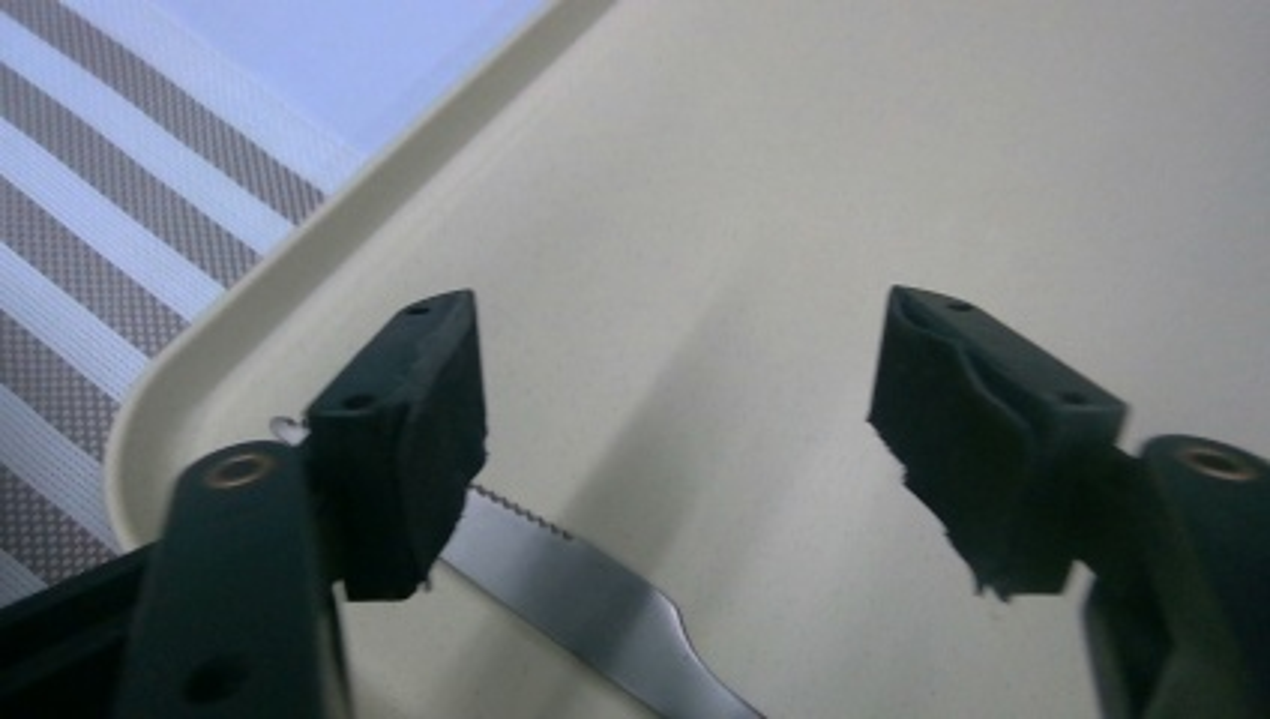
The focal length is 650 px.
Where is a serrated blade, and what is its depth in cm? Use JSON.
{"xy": [522, 531], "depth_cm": 14.5}
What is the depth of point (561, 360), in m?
0.160
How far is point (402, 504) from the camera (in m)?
0.074
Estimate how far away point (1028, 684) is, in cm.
14.6
